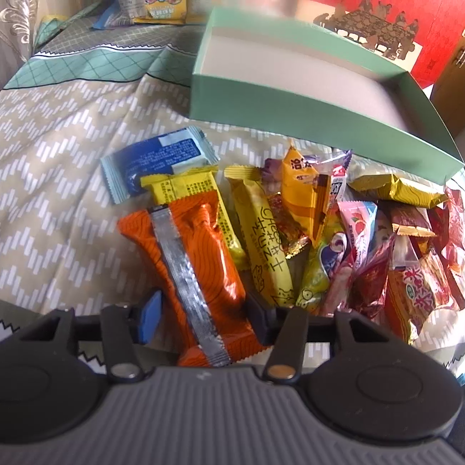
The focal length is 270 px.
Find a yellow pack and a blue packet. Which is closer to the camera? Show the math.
Yellow pack: pixel (270, 272), depth ≈ 18.3 cm
Blue packet: pixel (175, 152), depth ≈ 22.7 cm
Depths: 18.3 < 22.7
Closer to the camera: yellow pack
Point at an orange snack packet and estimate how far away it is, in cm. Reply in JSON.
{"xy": [179, 234], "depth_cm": 15.1}
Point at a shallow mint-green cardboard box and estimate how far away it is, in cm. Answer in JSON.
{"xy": [389, 149], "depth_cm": 24.6}
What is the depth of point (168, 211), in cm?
15.8
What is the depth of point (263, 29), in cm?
33.7
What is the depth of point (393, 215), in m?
0.195
